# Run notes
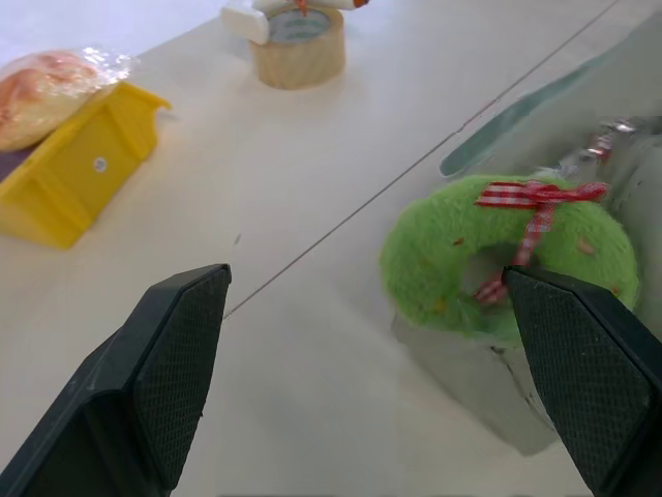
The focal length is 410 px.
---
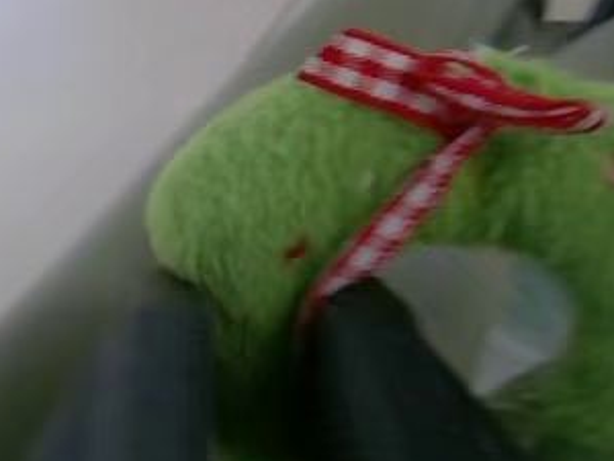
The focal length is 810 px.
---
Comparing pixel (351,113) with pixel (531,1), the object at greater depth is pixel (531,1).
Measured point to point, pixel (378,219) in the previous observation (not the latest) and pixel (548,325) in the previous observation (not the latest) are 23.7 centimetres apart.
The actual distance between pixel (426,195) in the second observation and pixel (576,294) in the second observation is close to 1.8 centimetres.
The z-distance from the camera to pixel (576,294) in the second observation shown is 8.7 centimetres.
